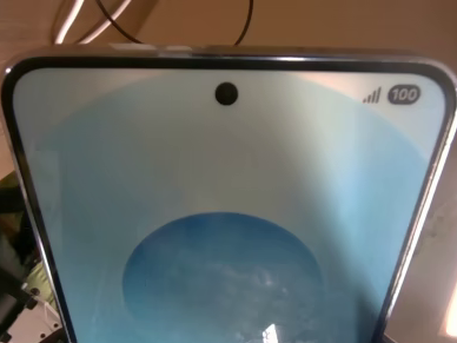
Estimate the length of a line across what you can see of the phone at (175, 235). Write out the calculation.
Real size ≈ 7.0 cm
Endpoints: (37, 235), (417, 235)
Size in the image = 417 − 37 = 380 px
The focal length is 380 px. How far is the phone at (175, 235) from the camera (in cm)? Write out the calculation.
Depth = focal length × real size / size in the image = 380 × 7.0 / 380 = 7.0 cm
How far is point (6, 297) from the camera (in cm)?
45.9
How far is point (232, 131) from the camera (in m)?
0.06
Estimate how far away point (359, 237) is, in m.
0.07
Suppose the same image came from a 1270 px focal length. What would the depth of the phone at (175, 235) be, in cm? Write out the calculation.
Depth = focal length × real size / size in the image = 1270 × 7.0 / 380 = 23.4 cm
